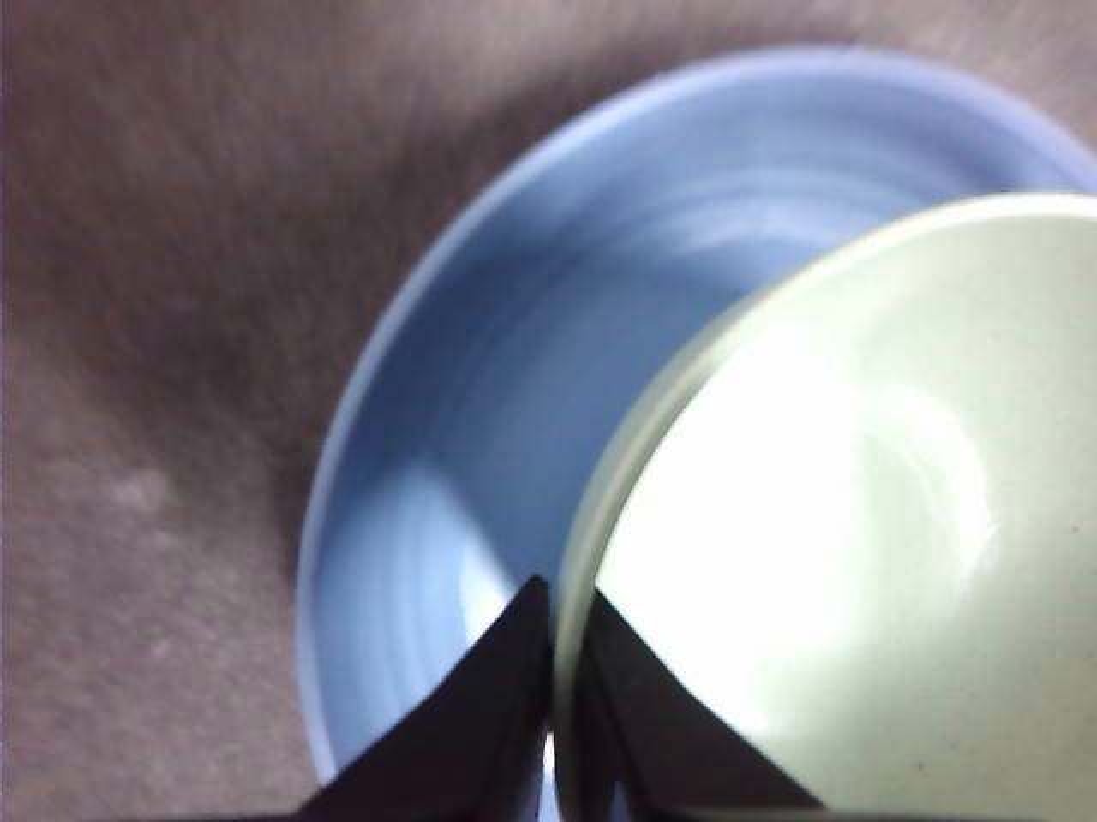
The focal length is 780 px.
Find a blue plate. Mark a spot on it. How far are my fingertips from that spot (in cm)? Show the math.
Where the fingertips would meet: pixel (567, 598), depth ≈ 12.3 cm
Blue plate: pixel (703, 184), depth ≈ 15.5 cm
Forward = object depth − fingertip depth = 15.5 − 12.3 = 3.2 cm
Right of the fingertips ≈ 2.7 cm
Down from the fingertips ≈ -7.5 cm
Straight-line distance = √(forward² + right² + down²) = √(3.2² + 2.7² + (-7.5)²) = 8.6 cm
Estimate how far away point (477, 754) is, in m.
0.075
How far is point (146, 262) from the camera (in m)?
0.142
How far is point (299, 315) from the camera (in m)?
0.149
